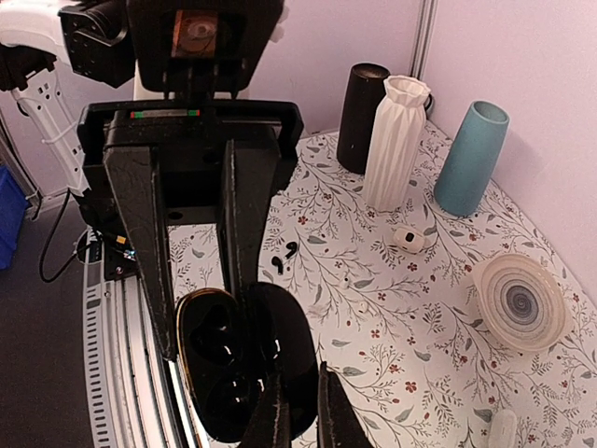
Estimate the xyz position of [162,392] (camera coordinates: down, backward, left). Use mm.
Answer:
(234, -368, 188)

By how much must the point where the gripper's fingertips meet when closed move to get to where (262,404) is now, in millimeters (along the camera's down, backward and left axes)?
(-5, 20, 11)

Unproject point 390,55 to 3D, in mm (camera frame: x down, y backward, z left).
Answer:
(-427, -718, -233)

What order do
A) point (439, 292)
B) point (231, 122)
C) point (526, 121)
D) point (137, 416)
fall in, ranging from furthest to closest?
point (526, 121) → point (439, 292) → point (137, 416) → point (231, 122)

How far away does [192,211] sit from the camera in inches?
6.01

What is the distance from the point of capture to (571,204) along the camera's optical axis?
45.5 centimetres

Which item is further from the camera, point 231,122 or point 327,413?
point 231,122

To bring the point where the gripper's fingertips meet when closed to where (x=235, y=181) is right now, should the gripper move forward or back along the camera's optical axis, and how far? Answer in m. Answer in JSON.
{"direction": "forward", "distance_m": 0.023}

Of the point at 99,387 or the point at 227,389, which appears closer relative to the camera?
the point at 227,389

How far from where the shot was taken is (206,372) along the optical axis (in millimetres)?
90

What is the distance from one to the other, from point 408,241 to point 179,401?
0.433m

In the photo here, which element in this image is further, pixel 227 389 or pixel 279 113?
pixel 279 113

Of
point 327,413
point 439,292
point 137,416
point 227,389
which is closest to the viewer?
point 327,413

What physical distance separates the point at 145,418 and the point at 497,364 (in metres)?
0.510

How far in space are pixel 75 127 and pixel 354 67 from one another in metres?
0.464

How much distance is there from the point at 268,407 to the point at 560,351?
56.6 centimetres

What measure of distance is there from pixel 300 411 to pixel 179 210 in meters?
0.109

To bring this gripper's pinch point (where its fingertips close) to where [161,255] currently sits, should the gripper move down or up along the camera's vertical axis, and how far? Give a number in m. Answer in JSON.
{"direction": "up", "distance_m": 0.041}

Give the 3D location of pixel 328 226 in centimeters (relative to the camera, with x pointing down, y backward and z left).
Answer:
(0.7, -55.8, -5.1)

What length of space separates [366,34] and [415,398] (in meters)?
0.739

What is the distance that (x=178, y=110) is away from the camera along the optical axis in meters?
0.123

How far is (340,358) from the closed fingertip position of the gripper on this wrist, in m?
0.346

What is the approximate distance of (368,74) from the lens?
500 millimetres

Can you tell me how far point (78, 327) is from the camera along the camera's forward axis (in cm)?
42.0

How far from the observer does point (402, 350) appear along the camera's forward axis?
1.348ft

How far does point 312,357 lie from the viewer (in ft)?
0.294

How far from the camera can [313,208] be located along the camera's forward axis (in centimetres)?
58.7
